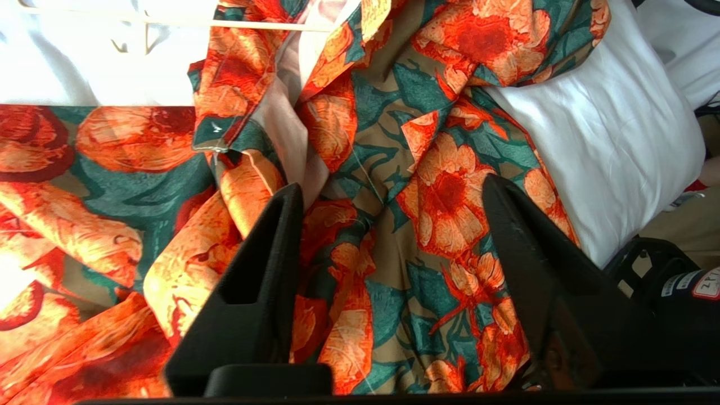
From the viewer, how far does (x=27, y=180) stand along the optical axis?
7.31 inches

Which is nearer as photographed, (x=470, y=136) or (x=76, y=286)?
(x=76, y=286)

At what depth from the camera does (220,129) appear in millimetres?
192

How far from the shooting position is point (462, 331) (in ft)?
0.948

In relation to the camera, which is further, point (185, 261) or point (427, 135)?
point (427, 135)

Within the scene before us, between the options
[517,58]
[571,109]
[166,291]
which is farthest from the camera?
[571,109]

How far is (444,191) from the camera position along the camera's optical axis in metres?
0.308

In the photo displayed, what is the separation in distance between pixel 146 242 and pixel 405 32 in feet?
0.647

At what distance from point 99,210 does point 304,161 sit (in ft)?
0.373

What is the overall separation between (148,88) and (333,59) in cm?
13.0

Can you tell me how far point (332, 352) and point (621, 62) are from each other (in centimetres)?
45.0

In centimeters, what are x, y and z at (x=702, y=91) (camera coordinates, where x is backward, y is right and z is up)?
(-83.9, 80.1, 26.7)

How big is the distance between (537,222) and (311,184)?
0.528ft

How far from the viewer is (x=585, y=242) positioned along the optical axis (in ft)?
1.143

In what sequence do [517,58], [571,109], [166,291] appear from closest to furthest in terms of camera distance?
1. [166,291]
2. [517,58]
3. [571,109]

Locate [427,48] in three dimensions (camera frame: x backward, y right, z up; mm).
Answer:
(-271, 52, 118)

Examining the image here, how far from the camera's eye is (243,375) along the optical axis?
0.220 ft

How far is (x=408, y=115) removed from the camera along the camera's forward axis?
272 millimetres

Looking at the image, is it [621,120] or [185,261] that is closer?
[185,261]

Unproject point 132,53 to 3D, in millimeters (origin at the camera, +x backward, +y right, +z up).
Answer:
(-245, -152, 103)

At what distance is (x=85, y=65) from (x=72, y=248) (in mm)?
133

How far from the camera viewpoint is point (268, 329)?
0.082 metres

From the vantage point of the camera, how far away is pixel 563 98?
372 mm
